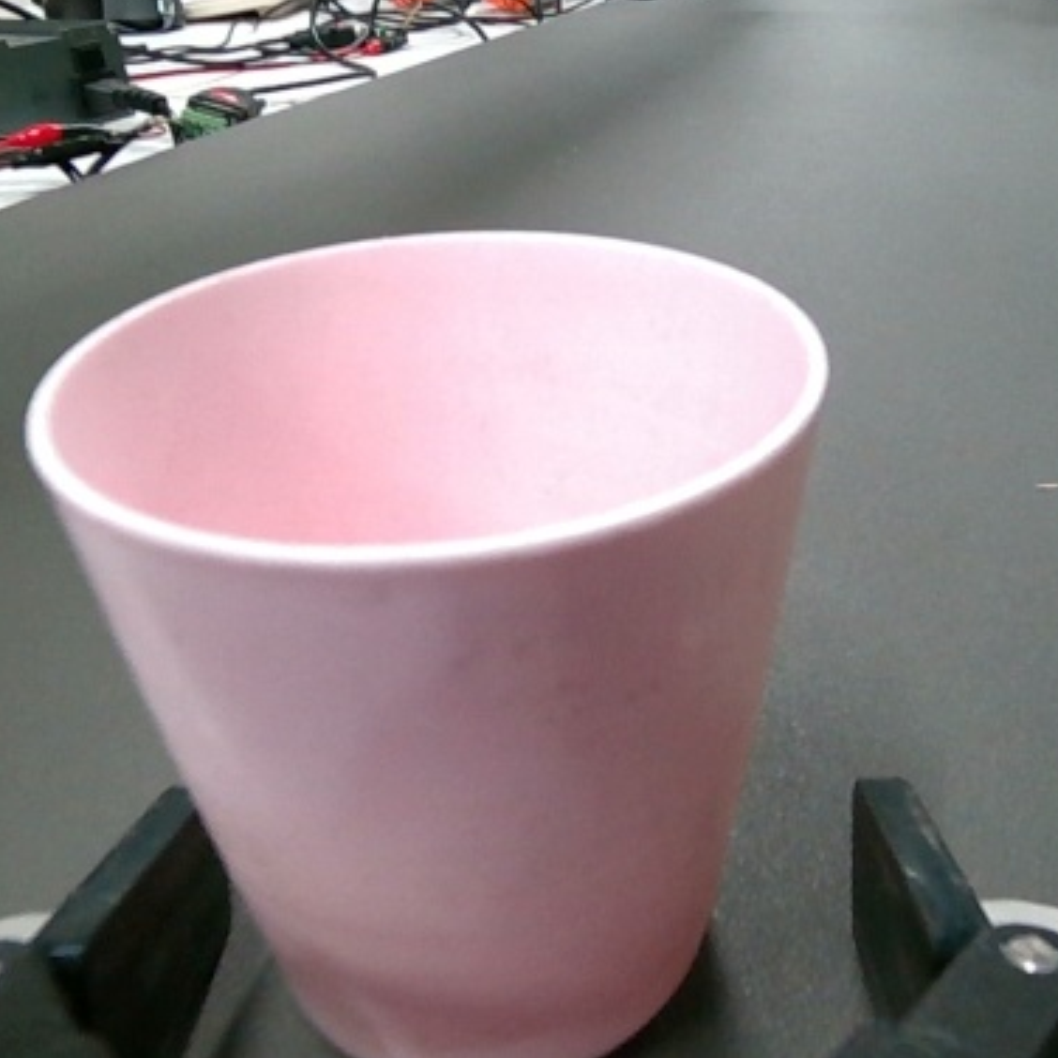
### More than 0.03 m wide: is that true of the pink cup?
Yes.

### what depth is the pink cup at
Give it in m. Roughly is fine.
0.08 m.

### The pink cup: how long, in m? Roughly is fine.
0.10 m.

